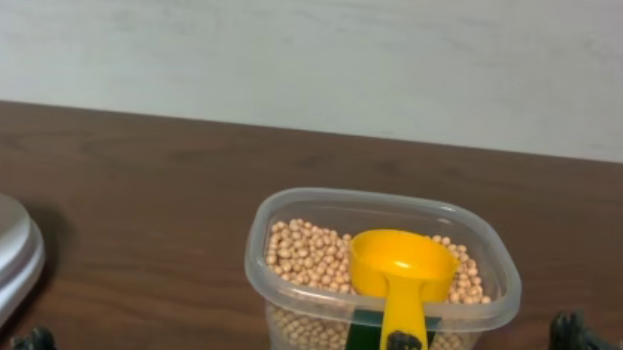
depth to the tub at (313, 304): 0.248 m
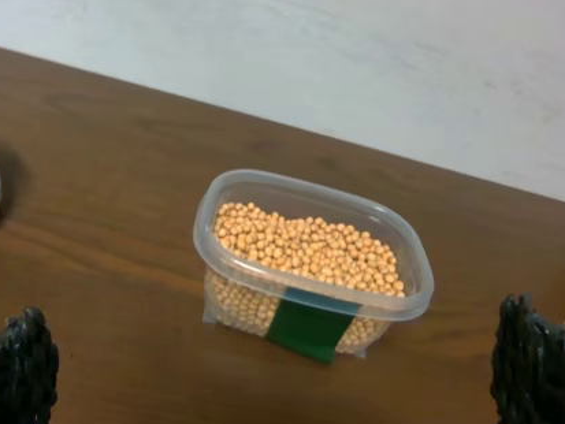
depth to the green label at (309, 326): 0.286 m
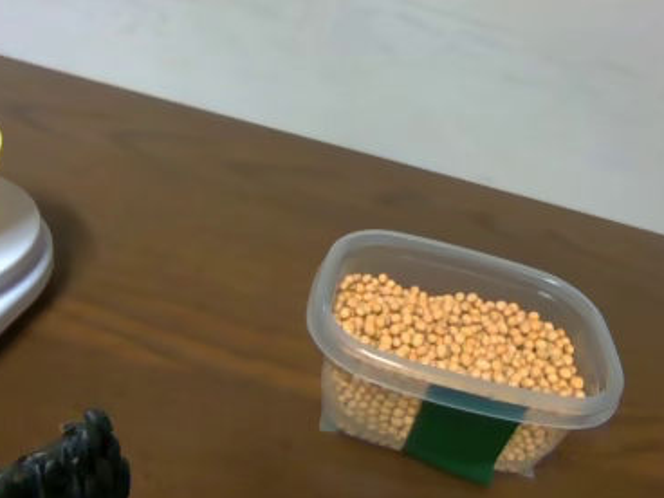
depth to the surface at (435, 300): 0.328 m
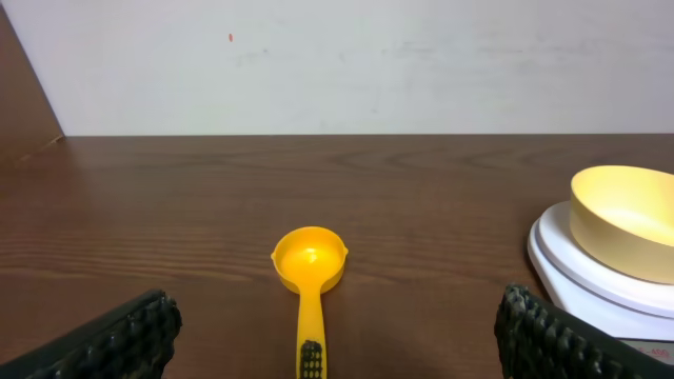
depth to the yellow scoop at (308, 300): 0.282 m
